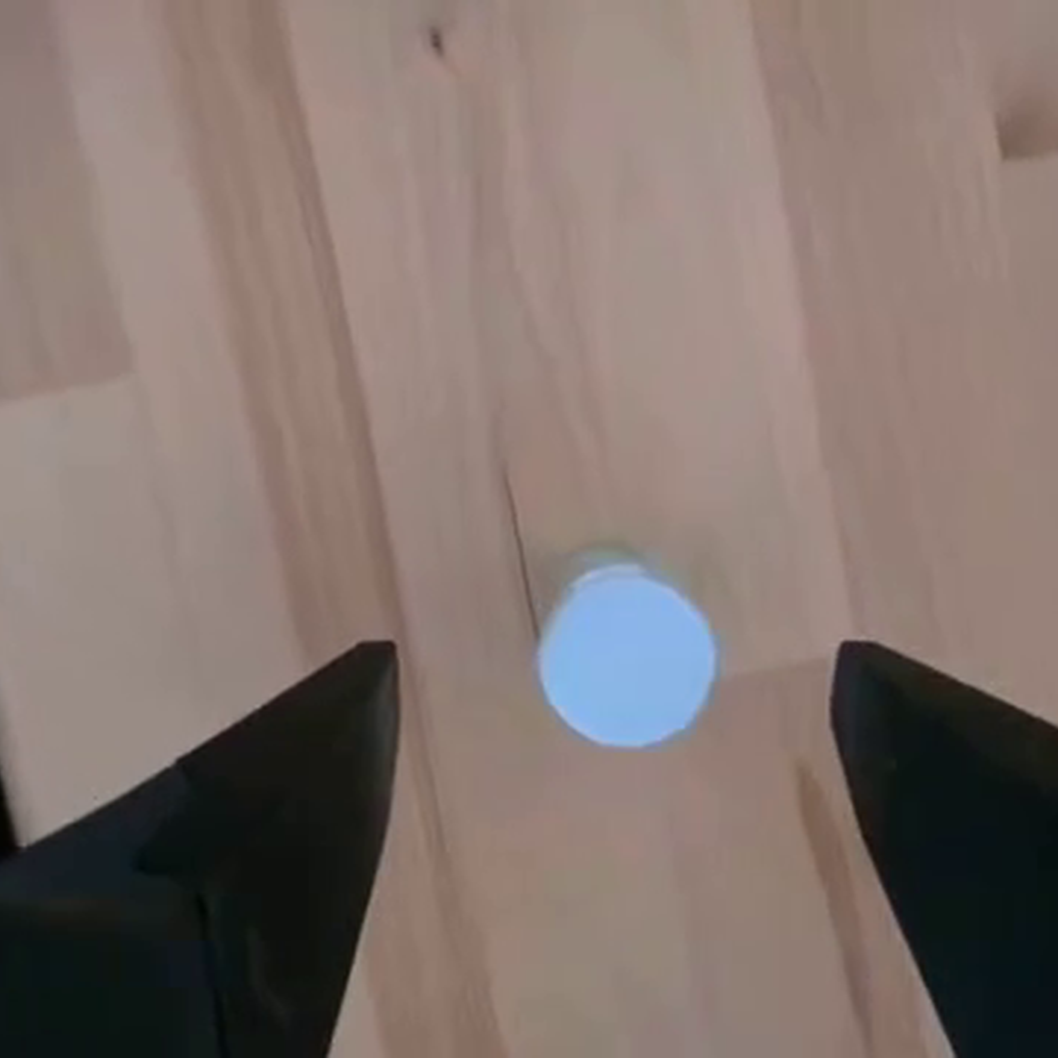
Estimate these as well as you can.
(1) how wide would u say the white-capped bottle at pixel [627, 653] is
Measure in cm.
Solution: 2.7 cm.
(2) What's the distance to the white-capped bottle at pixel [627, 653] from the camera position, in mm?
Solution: 145 mm.
